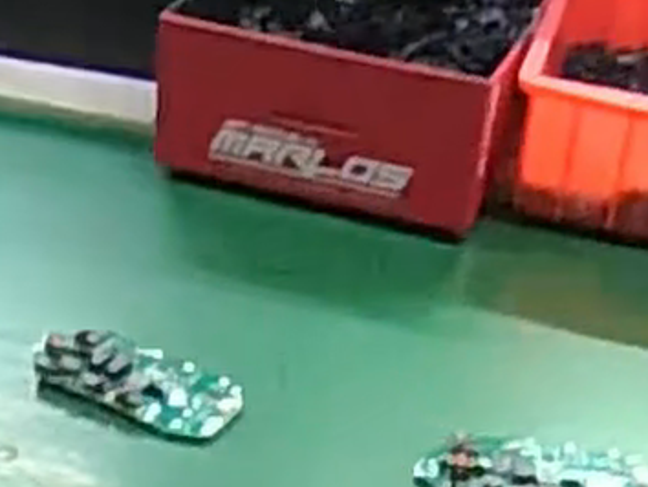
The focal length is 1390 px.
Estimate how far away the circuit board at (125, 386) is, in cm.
61.7
